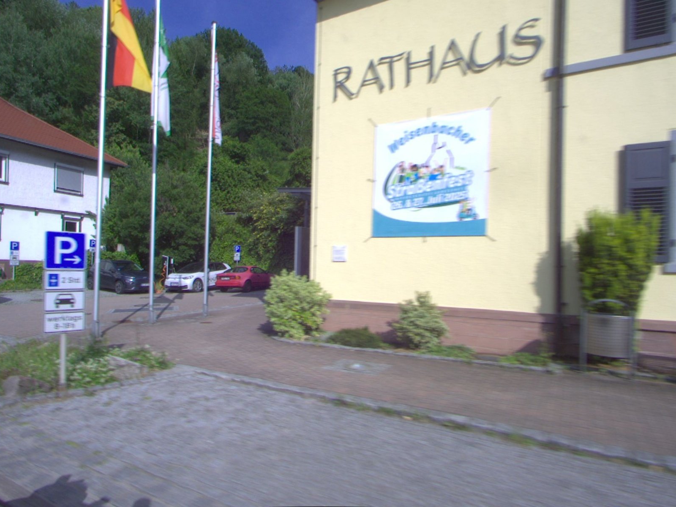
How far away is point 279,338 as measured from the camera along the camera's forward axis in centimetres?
785

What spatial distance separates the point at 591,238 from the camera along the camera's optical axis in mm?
5759

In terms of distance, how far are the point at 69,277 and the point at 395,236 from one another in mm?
5079

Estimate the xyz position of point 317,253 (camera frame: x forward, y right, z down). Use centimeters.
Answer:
(832, -41, 0)

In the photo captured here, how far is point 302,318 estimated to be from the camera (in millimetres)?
7634

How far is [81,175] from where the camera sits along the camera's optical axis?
24.0m

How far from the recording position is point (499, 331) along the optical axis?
21.6 ft

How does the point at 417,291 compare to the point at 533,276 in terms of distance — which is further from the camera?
the point at 417,291

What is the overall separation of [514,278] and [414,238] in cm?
173

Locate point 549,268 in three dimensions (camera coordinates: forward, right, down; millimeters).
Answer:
(6390, 3174, 211)

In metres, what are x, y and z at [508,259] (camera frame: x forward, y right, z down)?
(6.68, 2.68, 0.09)

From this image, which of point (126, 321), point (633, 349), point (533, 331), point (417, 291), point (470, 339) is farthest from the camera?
point (126, 321)

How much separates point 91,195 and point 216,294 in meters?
11.5

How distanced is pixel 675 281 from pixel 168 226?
72.7 feet

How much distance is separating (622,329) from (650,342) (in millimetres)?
1105

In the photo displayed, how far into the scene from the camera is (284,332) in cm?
760

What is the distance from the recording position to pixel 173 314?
12.2 meters

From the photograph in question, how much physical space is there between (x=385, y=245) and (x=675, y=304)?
164 inches

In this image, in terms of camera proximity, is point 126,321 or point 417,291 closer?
point 417,291

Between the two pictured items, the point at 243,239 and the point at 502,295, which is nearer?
the point at 502,295

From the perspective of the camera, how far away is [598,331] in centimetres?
523

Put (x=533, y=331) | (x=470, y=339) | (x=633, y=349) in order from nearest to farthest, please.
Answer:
(x=633, y=349)
(x=533, y=331)
(x=470, y=339)

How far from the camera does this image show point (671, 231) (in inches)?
224
